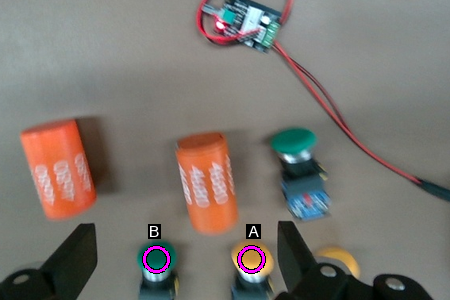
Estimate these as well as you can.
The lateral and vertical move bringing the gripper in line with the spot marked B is 2 in to the left and 4 in down.
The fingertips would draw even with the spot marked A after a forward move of 5 in.
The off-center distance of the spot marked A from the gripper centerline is 2 in to the right.
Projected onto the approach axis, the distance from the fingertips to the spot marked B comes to 5 in.
